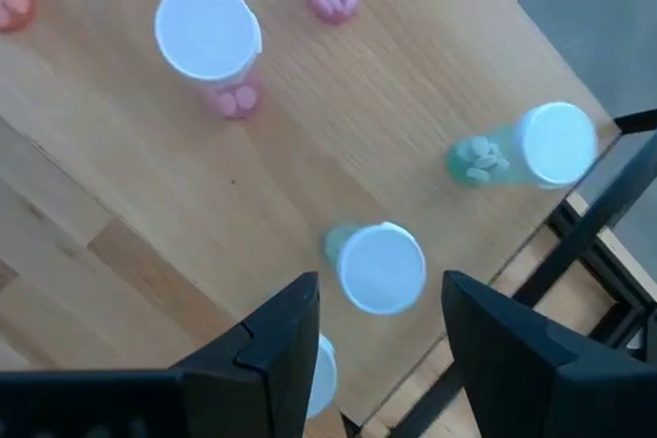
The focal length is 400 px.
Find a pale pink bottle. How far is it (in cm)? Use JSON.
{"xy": [208, 31], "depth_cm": 10.5}
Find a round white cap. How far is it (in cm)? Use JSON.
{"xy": [381, 262], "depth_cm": 11.7}
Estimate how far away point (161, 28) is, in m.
0.102
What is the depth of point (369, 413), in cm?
18.3
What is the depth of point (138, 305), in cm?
30.2
